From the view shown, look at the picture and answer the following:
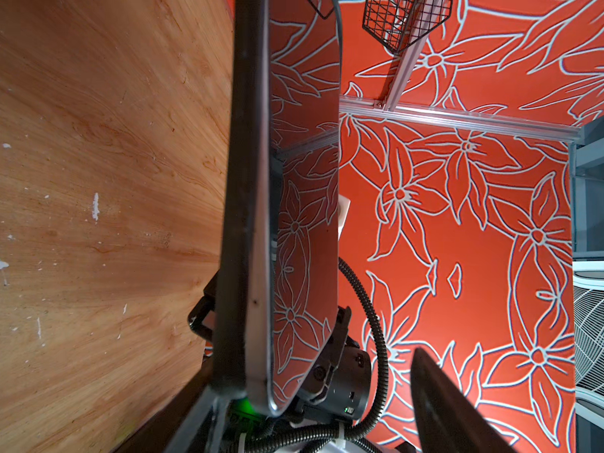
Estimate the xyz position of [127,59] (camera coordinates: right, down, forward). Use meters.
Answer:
(-0.200, -0.180, 0.299)

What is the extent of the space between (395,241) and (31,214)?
68.6cm

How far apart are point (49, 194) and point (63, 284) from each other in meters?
0.087

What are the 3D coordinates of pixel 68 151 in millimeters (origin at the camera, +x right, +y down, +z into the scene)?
(-222, -67, 254)

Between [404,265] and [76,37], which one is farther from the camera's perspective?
[404,265]

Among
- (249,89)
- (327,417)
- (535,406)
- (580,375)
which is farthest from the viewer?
(580,375)

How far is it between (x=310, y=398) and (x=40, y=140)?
0.293 meters

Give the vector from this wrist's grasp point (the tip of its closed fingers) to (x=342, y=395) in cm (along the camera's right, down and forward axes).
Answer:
(3.1, 8.8, 12.6)

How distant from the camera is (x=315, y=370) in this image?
157 millimetres

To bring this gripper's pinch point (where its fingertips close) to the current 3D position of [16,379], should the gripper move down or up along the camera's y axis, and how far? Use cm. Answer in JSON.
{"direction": "down", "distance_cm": 7.8}

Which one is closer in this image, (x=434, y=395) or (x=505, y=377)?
(x=434, y=395)

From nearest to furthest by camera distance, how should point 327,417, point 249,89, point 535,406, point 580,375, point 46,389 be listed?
1. point 249,89
2. point 327,417
3. point 46,389
4. point 535,406
5. point 580,375

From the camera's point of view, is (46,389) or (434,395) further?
(46,389)

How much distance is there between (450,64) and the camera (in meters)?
0.561

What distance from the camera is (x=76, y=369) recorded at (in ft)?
0.991

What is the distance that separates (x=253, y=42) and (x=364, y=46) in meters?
0.629

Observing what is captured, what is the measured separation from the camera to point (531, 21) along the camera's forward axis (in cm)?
43.4

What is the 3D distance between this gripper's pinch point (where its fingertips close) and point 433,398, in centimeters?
4.0

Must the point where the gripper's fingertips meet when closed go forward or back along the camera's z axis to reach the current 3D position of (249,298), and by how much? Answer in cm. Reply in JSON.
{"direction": "back", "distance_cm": 3.0}

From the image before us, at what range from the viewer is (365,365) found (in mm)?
243

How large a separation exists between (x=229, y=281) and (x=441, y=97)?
0.805 metres

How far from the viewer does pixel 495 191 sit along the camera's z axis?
2.274 ft

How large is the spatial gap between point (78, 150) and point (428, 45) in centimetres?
63.7

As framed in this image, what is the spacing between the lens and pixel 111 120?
0.293 meters

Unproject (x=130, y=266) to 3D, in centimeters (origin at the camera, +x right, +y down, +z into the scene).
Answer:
(-22.8, 4.9, 35.5)

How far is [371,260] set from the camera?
0.702 m

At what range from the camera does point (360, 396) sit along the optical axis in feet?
0.739
